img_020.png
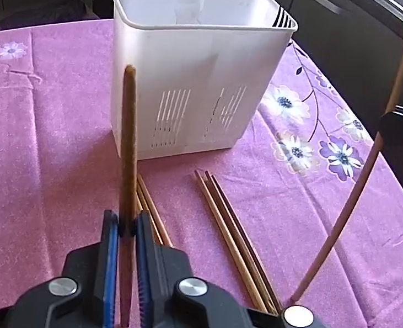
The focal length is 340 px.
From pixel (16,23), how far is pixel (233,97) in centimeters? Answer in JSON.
{"result_cm": 170.1}
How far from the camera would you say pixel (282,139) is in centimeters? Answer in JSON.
{"result_cm": 40.7}
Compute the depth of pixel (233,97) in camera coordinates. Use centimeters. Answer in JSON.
{"result_cm": 29.9}
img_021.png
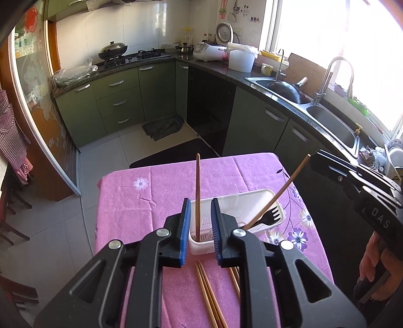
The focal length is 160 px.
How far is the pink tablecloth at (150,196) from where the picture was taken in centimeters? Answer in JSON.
{"result_cm": 38.7}
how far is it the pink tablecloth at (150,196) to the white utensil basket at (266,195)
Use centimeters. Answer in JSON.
{"result_cm": 28.5}
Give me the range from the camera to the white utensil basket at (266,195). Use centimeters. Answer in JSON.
{"result_cm": 23.6}
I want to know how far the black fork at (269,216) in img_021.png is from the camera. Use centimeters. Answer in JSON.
{"result_cm": 21.2}
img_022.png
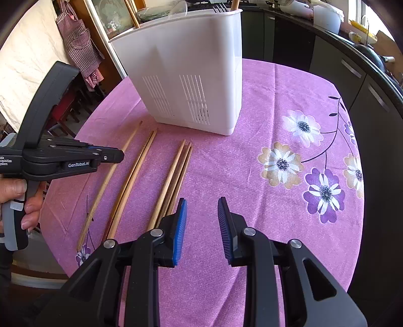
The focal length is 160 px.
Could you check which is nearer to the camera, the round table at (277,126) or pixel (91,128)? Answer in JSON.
{"result": "round table at (277,126)"}
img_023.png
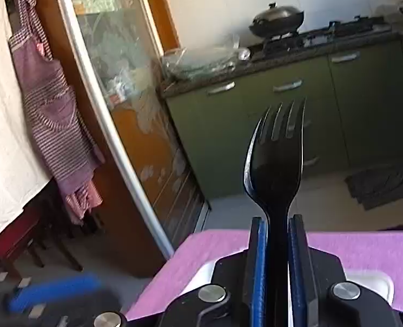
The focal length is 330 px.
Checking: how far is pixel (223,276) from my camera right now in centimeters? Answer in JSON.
{"result_cm": 9.3}
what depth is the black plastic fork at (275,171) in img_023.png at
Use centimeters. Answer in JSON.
{"result_cm": 12.8}
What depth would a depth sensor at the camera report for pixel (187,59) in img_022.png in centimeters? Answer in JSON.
{"result_cm": 11.7}
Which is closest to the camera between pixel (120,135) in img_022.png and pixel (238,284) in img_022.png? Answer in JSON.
{"result": "pixel (238,284) in img_022.png"}
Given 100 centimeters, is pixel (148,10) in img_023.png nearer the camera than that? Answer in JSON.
{"result": false}
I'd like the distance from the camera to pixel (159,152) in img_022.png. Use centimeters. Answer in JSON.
{"result_cm": 21.8}
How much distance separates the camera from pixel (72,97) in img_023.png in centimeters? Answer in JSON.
{"result_cm": 126.3}
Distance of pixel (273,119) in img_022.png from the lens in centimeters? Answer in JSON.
{"result_cm": 21.3}
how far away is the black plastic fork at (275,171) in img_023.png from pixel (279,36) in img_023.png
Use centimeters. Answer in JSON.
{"result_cm": 184.4}
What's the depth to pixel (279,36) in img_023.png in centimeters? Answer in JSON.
{"result_cm": 177.4}
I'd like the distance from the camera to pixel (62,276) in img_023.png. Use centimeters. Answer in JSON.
{"result_cm": 195.3}
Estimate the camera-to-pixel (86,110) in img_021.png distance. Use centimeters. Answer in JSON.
{"result_cm": 115.6}
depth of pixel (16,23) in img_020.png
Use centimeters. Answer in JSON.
{"result_cm": 149.9}
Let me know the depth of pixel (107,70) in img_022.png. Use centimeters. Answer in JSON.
{"result_cm": 95.4}
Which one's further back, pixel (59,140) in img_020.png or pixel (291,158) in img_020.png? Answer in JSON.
{"result": "pixel (291,158) in img_020.png"}
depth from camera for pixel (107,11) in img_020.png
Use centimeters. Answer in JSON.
{"result_cm": 149.9}
